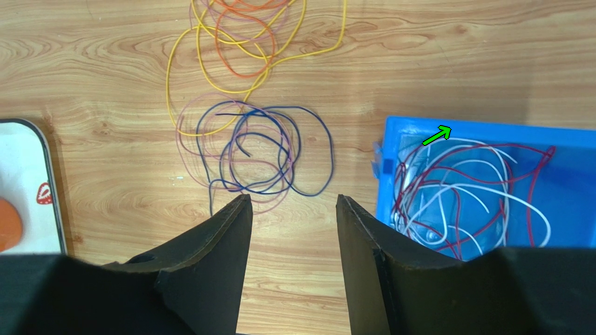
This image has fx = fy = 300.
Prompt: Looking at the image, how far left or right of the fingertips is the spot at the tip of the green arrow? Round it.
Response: 4 inches to the right

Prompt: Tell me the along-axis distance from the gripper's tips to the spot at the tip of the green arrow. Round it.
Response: Approx. 3 inches

